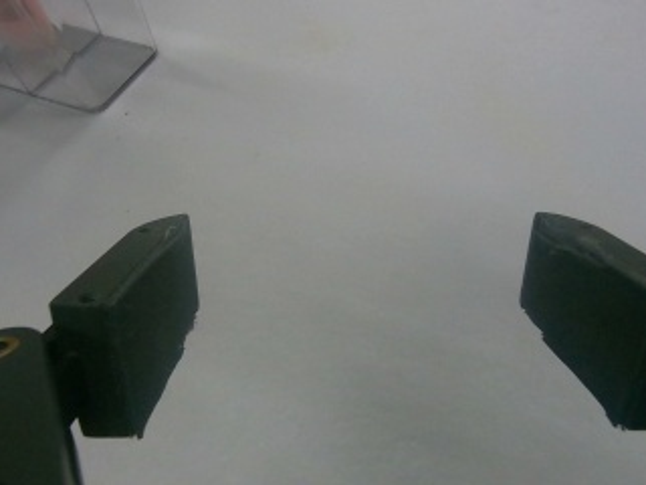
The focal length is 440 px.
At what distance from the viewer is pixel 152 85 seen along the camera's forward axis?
0.777 ft

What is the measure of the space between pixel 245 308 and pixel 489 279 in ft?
0.306

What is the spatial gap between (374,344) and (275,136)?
11.2 cm

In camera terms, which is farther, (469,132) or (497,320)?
(469,132)

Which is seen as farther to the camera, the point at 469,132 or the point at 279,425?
the point at 469,132

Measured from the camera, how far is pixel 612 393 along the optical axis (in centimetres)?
7.5

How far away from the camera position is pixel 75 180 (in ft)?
0.663

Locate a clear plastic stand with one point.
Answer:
(43,51)

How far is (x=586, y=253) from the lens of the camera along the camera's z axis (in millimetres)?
80

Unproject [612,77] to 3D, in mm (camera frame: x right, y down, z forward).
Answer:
(153, -87, 227)

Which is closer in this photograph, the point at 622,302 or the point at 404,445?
the point at 622,302

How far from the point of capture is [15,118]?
0.226m

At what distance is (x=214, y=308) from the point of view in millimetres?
165

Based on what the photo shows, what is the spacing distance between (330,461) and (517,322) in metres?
0.082

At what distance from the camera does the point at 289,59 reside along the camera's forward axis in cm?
24.5

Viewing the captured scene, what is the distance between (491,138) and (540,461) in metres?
0.139

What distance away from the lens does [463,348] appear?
0.502 ft

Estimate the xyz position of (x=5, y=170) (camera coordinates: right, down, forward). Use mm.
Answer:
(-149, -34, 207)
